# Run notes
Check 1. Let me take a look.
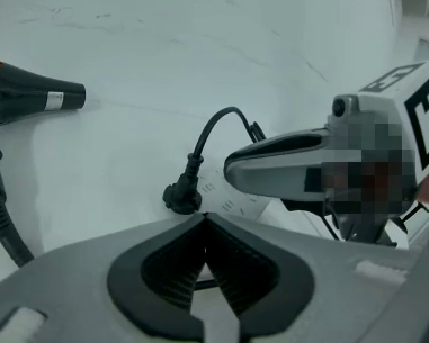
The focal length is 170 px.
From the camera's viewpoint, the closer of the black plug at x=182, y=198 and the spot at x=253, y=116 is the black plug at x=182, y=198.
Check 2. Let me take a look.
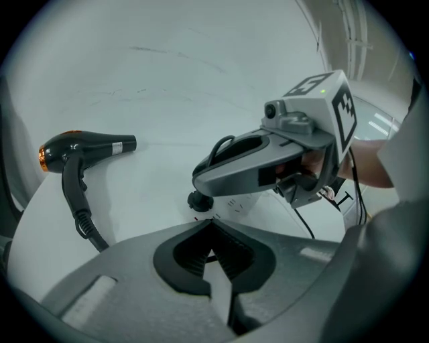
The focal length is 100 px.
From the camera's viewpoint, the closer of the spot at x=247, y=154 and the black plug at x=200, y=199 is the spot at x=247, y=154.
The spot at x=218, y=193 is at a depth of 9.3 cm.
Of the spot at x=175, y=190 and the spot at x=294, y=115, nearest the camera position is the spot at x=294, y=115.
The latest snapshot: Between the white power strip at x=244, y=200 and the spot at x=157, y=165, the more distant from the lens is the spot at x=157, y=165.
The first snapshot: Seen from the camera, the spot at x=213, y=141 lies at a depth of 35.2 cm.
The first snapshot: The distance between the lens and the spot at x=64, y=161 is 15.9 cm.
